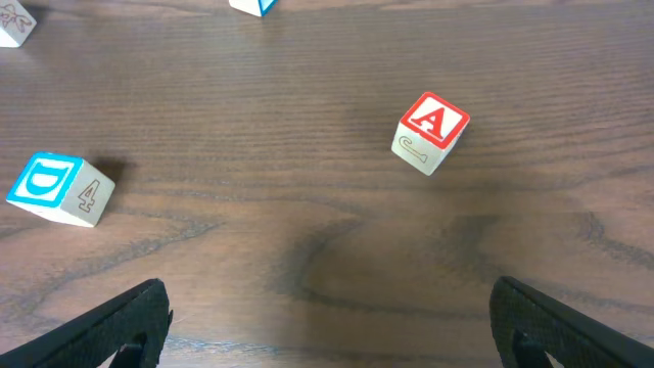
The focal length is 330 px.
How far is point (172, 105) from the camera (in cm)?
22.8
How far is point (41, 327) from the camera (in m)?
0.17
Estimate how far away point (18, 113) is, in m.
0.23
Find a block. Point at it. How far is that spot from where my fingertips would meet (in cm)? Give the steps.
Where the fingertips would meet: pixel (323, 304), depth ~ 9.5 cm
Block: pixel (62, 189), depth ~ 16.8 cm
Forward = object depth - fingertip depth = 16.8 - 9.5 = 7.3 cm
Right of the fingertips ~ -13.4 cm
Down from the fingertips ~ -3.1 cm
Distance = sqrt(forward**2 + right**2 + down**2) = sqrt(7.3**2 + (-13.4)**2 + (-3.1)**2) = 15.6 cm
